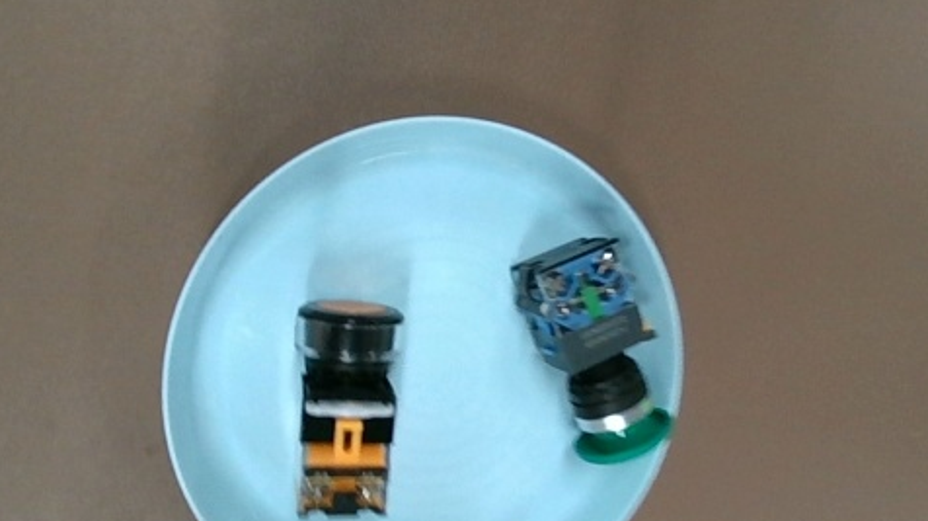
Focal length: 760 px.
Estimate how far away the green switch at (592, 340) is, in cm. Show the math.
True size ~ 8.0 cm
Edges: (557, 247), (636, 455)
Apparent size = sqrt((636 - 557)**2 + (455 - 247)**2) = 222 px
Distance from the camera = focal length * true size / apparent size = 760 * 8.0 / 222 = 27.4 cm
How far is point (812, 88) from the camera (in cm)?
31.0
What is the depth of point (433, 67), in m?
0.27
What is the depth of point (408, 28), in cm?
26.1
